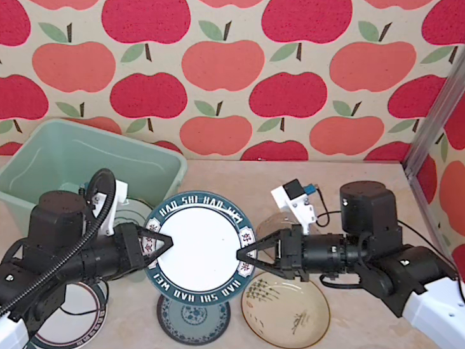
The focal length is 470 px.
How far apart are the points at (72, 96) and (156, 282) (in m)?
0.608
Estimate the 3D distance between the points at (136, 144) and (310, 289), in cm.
47.9
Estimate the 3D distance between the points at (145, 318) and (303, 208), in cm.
41.8
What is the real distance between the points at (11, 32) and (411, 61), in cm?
88.4
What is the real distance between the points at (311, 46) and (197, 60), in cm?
25.4
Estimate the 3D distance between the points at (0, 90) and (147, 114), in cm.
35.2
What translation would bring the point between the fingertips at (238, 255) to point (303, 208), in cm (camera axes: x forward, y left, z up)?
-1.8, -9.5, 7.4
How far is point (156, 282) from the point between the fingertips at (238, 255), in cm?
13.6
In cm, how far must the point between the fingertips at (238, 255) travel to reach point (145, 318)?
31.7
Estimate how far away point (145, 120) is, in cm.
118.0
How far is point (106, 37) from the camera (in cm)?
100.4
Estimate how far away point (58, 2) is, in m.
0.948
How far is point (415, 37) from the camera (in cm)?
99.9
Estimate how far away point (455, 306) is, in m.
0.510
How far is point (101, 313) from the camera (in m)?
0.948
